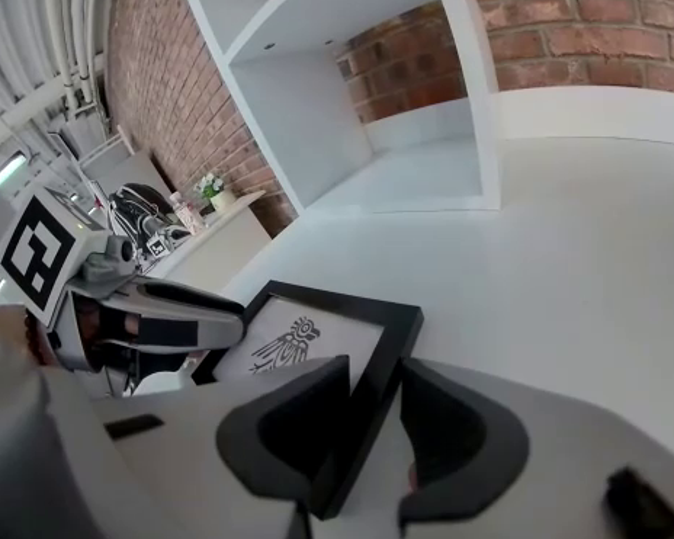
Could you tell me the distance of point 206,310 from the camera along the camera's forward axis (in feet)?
0.529

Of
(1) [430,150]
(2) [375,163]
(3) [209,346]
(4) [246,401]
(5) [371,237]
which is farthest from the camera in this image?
(2) [375,163]

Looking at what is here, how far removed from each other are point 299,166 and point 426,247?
241 millimetres

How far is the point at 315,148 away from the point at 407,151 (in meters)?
0.162

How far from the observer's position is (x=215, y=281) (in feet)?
2.724

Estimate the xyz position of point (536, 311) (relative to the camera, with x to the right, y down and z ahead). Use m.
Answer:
(0.111, 0.027, 0.094)

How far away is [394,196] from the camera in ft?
0.783

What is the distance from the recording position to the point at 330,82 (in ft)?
1.058

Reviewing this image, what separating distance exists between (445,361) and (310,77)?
42.6 centimetres

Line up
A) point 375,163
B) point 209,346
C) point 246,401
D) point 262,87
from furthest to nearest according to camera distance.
point 375,163, point 262,87, point 209,346, point 246,401

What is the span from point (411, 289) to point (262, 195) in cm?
99.1

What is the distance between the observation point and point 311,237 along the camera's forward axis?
28.4 centimetres

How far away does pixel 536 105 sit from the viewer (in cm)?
19.2

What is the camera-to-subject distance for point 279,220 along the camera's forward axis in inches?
41.70

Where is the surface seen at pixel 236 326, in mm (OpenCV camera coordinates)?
(-80, 45, 169)

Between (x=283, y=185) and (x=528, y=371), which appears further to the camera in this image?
(x=283, y=185)

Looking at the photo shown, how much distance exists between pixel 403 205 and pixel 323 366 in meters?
0.185

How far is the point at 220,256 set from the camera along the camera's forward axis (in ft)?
2.710

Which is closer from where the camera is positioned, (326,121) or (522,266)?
(522,266)

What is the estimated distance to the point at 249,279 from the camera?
0.279 meters

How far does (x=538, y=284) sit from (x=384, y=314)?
100mm

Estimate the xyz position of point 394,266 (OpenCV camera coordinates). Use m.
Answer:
(0.047, -0.002, 0.177)

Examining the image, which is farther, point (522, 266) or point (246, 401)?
point (522, 266)
